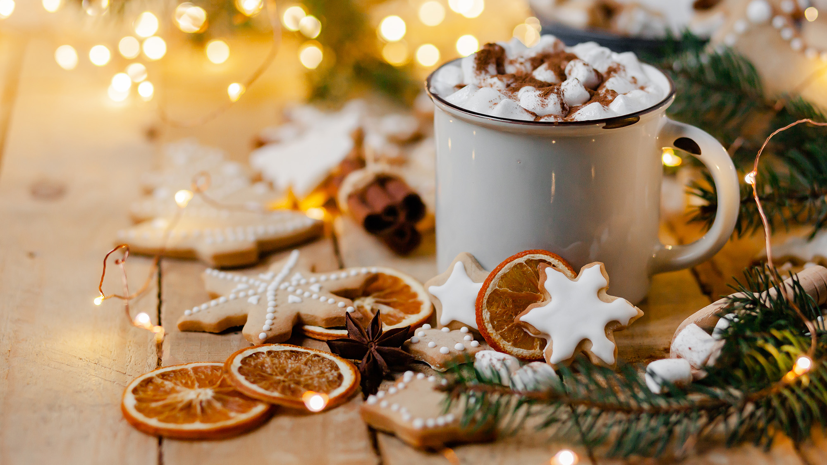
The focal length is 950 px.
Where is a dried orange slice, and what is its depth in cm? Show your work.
Location: (190, 403)
Edges: (122, 398), (271, 409)
Size in pixels = √((271 - 122)² + (409 - 398)²) = 149 px
True size ≈ 5.2 cm
Depth = focal length · true size / size in pixels = 950 · 5.2 / 149 = 33.2 cm
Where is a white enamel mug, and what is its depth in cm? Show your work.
Location: (570, 189)
Edges: (436, 181), (737, 201)
Size in pixels = √((737 - 436)² + (201 - 181)²) = 302 px
True size ≈ 11.3 cm
Depth = focal length · true size / size in pixels = 950 · 11.3 / 302 = 35.5 cm
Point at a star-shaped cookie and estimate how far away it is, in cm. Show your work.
Location: (577, 316)
Edges: (531, 304), (628, 324)
Size in pixels = √((628 - 531)² + (324 - 304)²) = 99 px
True size ≈ 3.6 cm
Depth = focal length · true size / size in pixels = 950 · 3.6 / 99 = 34.5 cm
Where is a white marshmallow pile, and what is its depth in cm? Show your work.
Location: (558, 93)
Edges: (431, 83), (667, 89)
Size in pixels = √((667 - 431)² + (89 - 83)²) = 236 px
True size ≈ 8.9 cm
Depth = focal length · true size / size in pixels = 950 · 8.9 / 236 = 35.8 cm
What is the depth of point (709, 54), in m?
0.43
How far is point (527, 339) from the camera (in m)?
0.35
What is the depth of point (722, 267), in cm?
41.9
